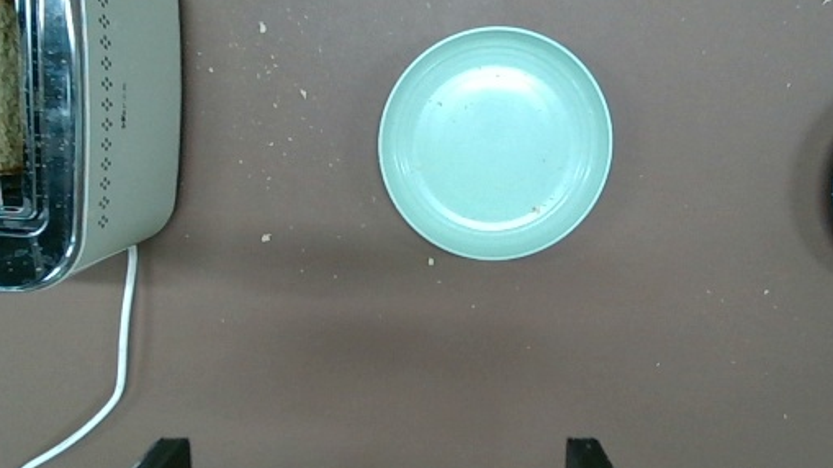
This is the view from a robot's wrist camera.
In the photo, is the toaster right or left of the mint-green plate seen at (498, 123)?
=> left
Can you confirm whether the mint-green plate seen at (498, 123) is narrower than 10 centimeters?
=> No.
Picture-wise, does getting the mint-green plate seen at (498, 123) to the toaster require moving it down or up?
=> up
